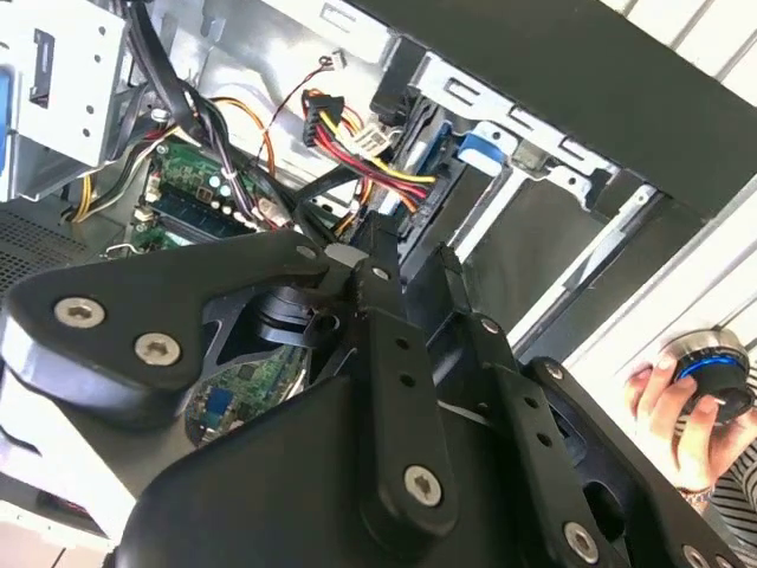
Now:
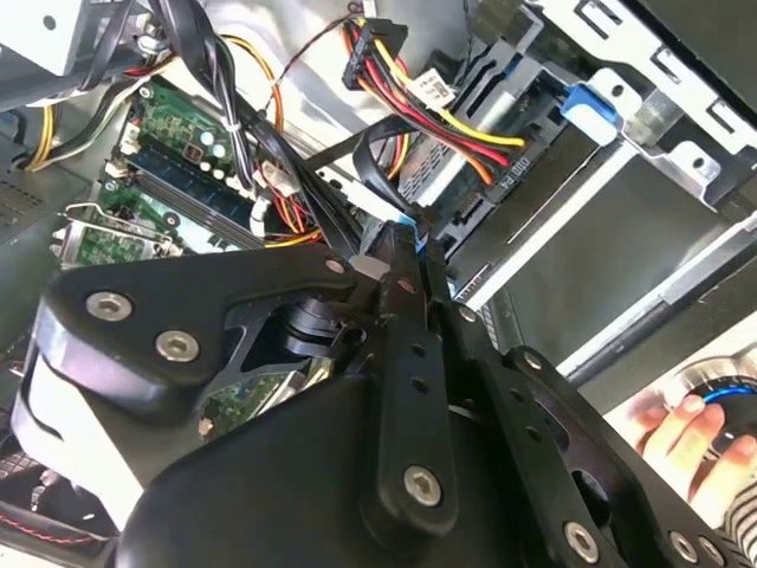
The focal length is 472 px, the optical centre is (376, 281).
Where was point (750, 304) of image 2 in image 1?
[631, 287]
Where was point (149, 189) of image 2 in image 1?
[172, 228]
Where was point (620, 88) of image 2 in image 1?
[497, 133]
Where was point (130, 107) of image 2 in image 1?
[150, 162]
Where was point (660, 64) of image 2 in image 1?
[515, 118]
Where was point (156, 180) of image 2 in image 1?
[175, 221]
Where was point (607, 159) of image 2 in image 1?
[504, 183]
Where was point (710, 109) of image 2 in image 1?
[561, 145]
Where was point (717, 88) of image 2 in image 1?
[562, 131]
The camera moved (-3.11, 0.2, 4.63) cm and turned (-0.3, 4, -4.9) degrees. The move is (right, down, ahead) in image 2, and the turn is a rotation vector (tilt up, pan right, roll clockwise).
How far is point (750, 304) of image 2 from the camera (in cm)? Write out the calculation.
Same point in image 1: (631, 287)
Lens distortion: small
With the camera's turn undone = (631, 287) rotated by (0.3, -4, 4.9) degrees = (589, 304)
Parallax in x = 589 - 750 = -161 px
Pixels from centre = 589 - 376 = 213 px
Depth = (focal length × move right - pixels from centre × move ahead) / parallax = (472 × (-3.11) - 213 × 4.63) / (-161) = (-1467.92 - 986.19) / (-161) = -2454.11 / (-161) = 15.2 cm
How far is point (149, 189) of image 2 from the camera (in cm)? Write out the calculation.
Same point in image 1: (172, 228)
Lens distortion: small
With the camera's turn undone = (172, 228) rotated by (0.3, -4, 4.9) degrees = (137, 204)
Parallax in y = 204 - 189 = 15 px
Pixels from centre = 204 - 281 = -77 px
Depth = (focal length × move down - pixels from centre × move ahead) / parallax = (472 × 0.2 - (-77) × 4.63) / 15 = (94.4 - (-356.51)) / 15 = 450.91 / 15 = 30.1 cm
